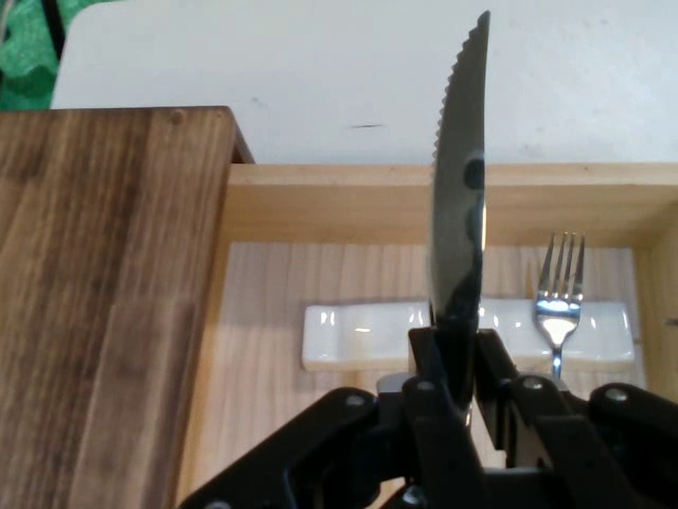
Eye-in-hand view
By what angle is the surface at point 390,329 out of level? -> ~2 deg
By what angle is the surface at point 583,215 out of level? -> ~89 deg
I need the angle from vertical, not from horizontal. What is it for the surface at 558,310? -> ~77 deg
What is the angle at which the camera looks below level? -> ~64 deg
